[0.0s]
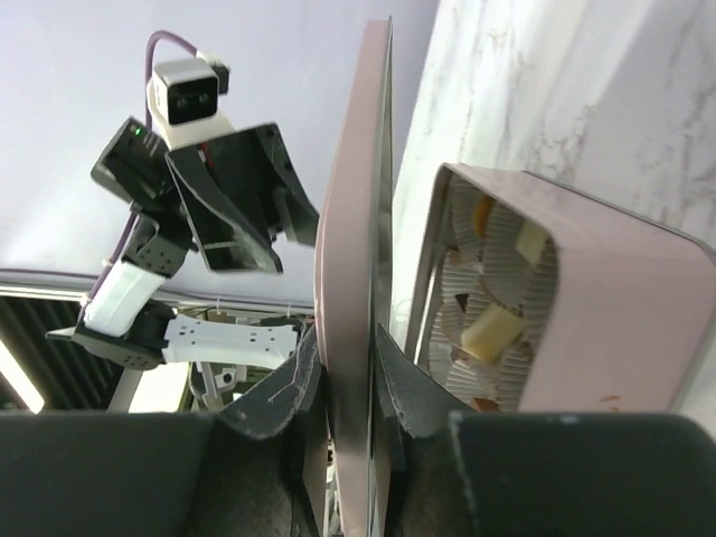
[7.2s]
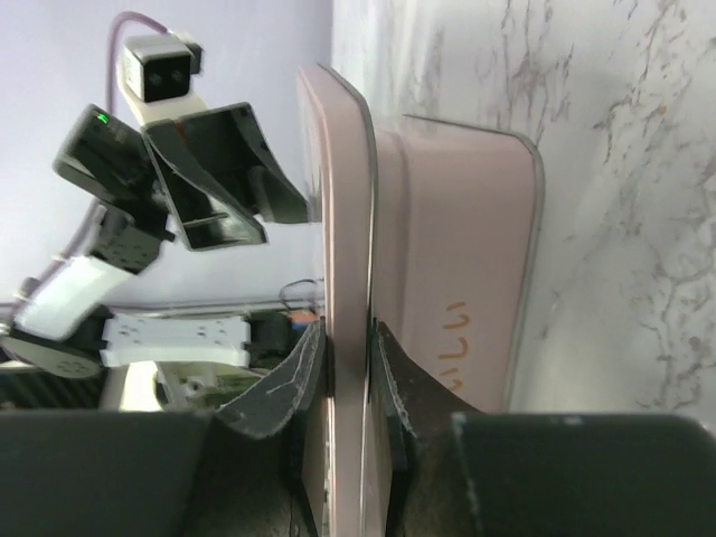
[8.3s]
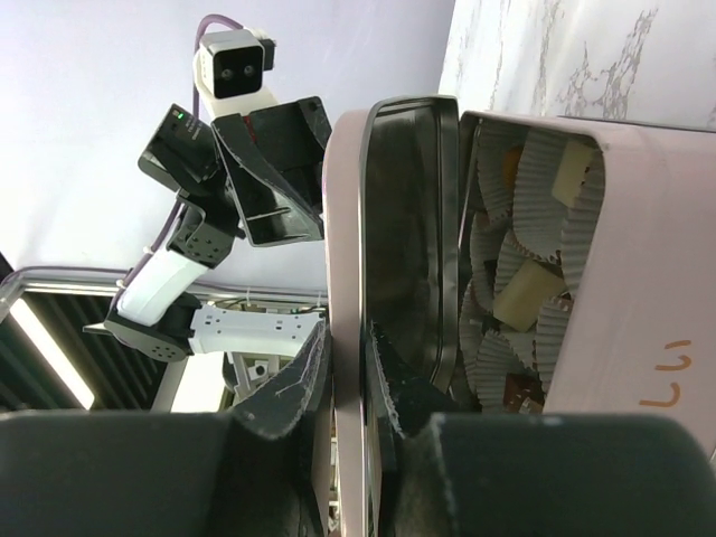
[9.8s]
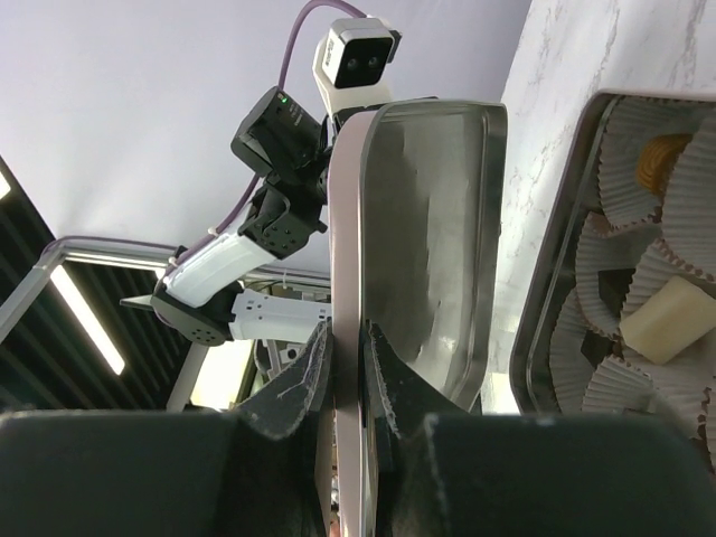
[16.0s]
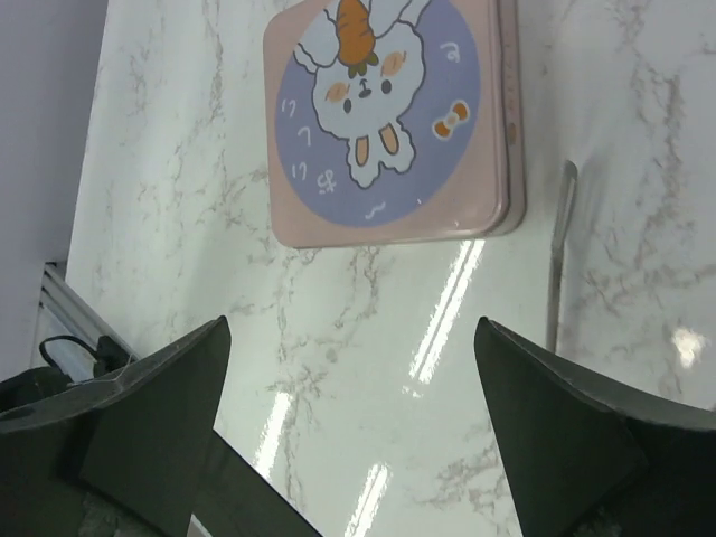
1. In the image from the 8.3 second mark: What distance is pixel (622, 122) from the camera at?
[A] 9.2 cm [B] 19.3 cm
[B] 19.3 cm
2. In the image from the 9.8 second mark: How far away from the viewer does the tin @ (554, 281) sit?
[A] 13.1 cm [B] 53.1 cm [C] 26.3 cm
[C] 26.3 cm
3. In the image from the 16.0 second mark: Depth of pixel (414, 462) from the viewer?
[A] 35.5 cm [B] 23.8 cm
[A] 35.5 cm
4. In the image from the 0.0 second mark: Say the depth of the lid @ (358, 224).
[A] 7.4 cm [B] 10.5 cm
[B] 10.5 cm
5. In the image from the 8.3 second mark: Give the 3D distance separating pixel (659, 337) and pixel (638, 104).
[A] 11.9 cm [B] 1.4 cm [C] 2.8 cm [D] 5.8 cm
[A] 11.9 cm
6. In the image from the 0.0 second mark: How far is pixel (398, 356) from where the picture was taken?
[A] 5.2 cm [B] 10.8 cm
[B] 10.8 cm
